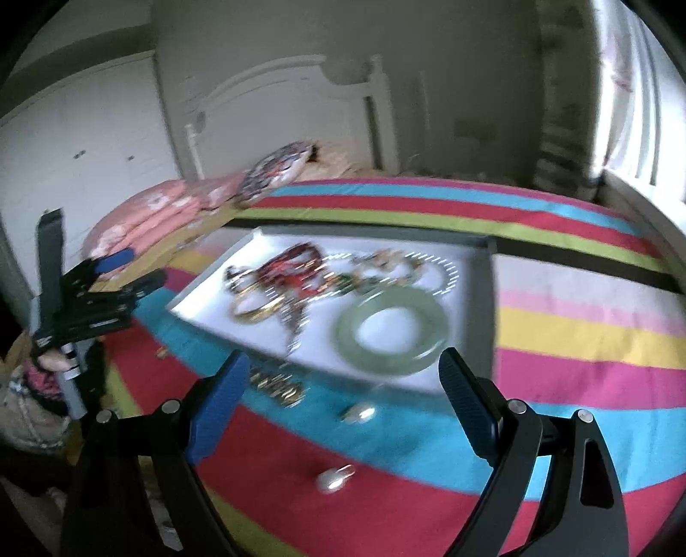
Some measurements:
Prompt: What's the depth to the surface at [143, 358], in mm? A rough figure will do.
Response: 219 mm

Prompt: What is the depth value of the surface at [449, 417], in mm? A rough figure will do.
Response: 137 mm

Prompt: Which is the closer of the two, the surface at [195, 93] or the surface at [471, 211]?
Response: the surface at [471, 211]

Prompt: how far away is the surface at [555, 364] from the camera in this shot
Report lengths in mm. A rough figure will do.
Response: 142 mm

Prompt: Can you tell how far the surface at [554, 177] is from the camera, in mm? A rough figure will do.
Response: 572 mm

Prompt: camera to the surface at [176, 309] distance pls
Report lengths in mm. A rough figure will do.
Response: 238 mm

